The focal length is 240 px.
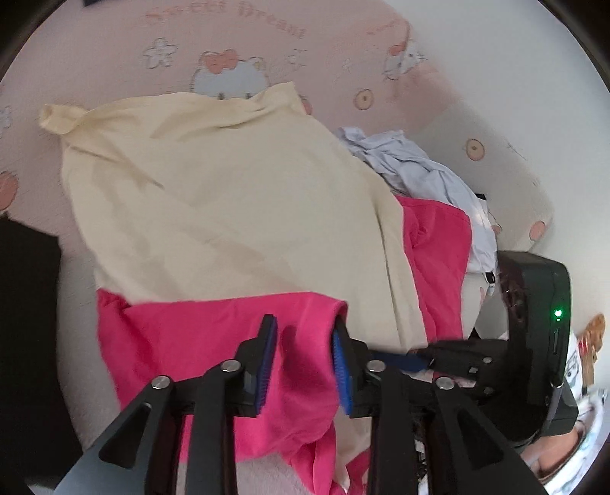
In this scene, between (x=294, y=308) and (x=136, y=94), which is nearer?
(x=294, y=308)

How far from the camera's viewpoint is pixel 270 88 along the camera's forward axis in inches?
15.51

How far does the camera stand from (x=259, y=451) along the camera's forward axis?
104mm

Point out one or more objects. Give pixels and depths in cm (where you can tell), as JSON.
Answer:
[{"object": "cream garment", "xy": [228, 197], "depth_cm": 27.3}, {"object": "bed", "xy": [114, 45]}]

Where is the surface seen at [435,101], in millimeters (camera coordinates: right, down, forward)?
(361, -431, 458)

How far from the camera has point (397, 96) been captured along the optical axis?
531 mm

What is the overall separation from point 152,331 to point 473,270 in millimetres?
491

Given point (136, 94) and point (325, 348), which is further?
point (136, 94)

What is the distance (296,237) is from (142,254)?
174 mm

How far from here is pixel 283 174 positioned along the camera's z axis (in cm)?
32.7

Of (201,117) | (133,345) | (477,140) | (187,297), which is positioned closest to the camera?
(133,345)

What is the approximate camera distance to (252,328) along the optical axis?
135mm

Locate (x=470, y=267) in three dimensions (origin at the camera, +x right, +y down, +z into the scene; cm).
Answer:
(31.3, 1.5, 36.0)

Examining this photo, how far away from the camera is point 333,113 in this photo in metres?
0.527

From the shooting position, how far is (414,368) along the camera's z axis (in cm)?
15.1

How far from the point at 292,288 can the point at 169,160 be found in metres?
0.227

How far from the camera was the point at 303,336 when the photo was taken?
112 mm

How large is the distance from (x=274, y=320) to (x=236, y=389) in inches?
1.77
